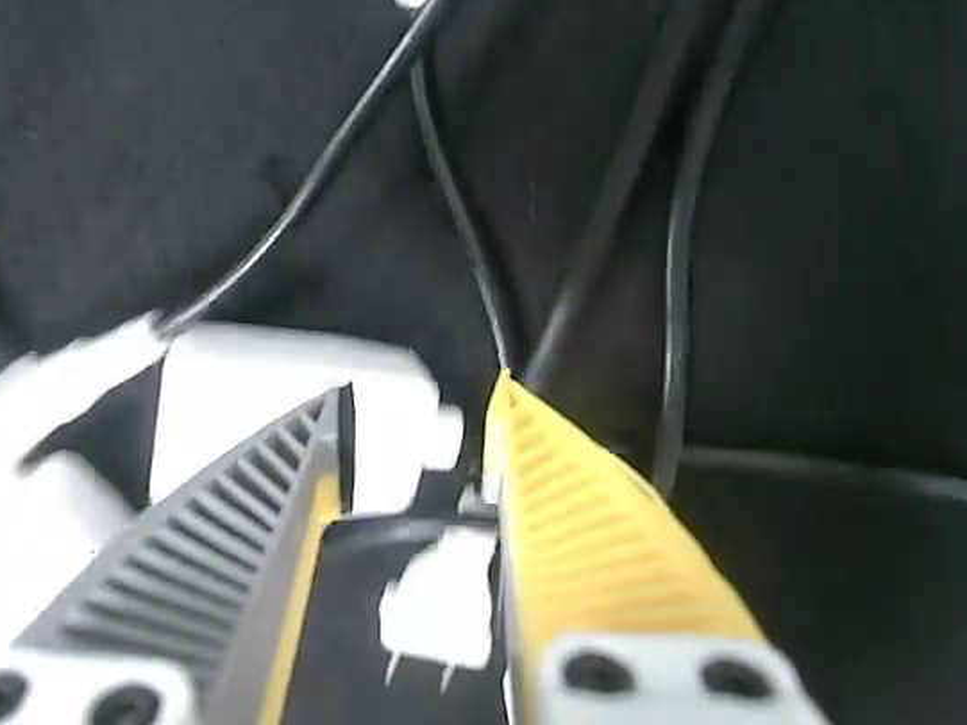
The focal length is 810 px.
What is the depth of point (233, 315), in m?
0.159
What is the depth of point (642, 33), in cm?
14.3
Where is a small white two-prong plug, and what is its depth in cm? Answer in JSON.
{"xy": [437, 615], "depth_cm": 16.7}
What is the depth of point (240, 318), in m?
0.159
